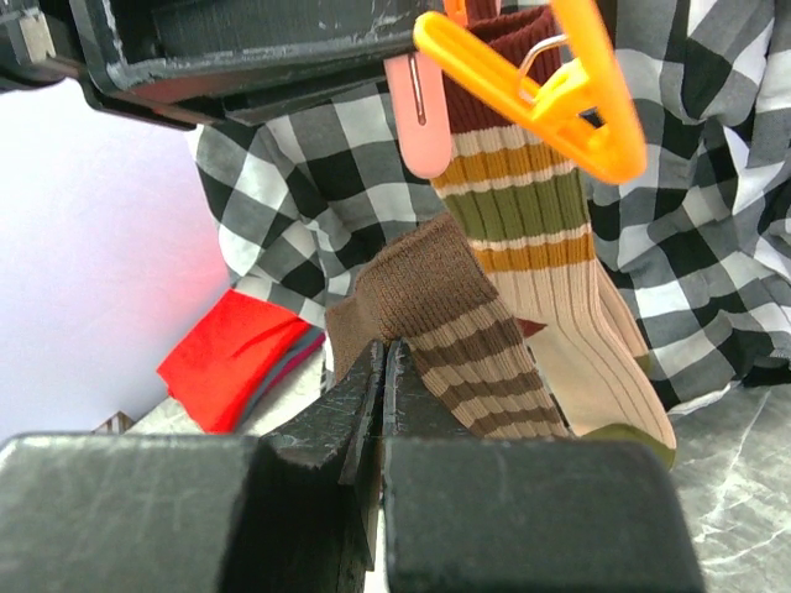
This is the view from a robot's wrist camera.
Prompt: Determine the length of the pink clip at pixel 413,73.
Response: approximately 3.3 cm

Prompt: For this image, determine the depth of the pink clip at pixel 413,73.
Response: approximately 13.1 cm

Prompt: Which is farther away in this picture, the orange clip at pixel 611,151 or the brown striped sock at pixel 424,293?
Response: the brown striped sock

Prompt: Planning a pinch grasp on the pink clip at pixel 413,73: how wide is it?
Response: approximately 1.4 cm

